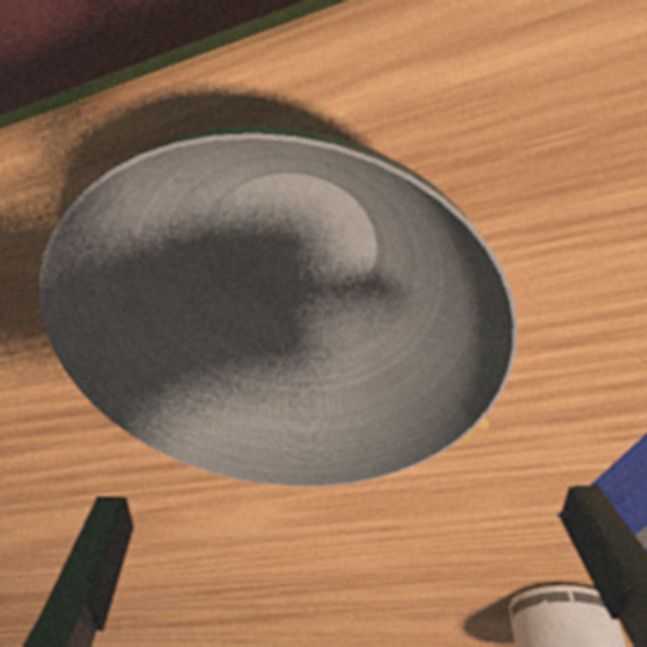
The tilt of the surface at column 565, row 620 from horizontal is 90°.
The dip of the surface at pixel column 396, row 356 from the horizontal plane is 52°.
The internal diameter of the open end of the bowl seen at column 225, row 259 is 15.0 cm.
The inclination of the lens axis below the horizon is 48°.
